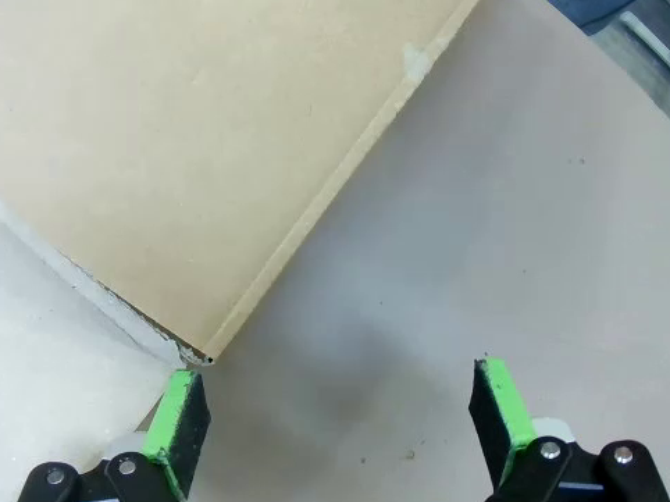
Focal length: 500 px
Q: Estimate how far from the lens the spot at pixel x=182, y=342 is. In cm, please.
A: Looks like 14.1 cm.
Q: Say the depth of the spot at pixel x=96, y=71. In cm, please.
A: It's roughly 11.9 cm from the lens.
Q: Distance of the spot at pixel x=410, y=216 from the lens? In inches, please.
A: Estimated at 10.6 in.
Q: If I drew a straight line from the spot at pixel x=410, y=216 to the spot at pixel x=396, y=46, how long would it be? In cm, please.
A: That's roughly 12.3 cm.
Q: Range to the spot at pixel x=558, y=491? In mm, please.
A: Estimated at 89 mm.
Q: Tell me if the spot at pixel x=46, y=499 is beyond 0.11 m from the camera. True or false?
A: false
